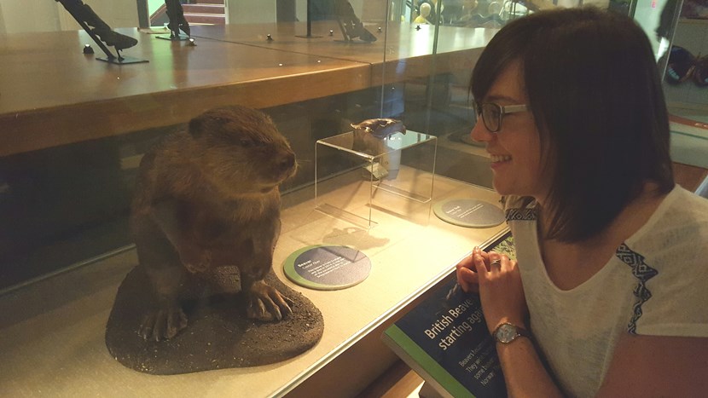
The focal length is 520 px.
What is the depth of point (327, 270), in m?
1.50
